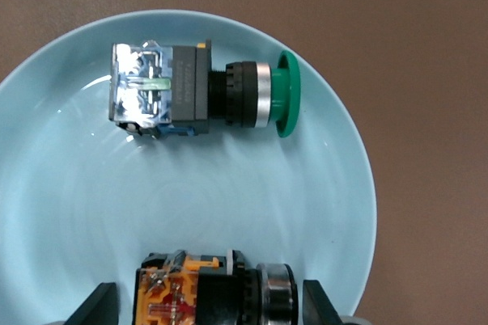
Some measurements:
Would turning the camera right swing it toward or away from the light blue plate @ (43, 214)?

Away from.

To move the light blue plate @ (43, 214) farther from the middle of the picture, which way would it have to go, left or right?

Left.

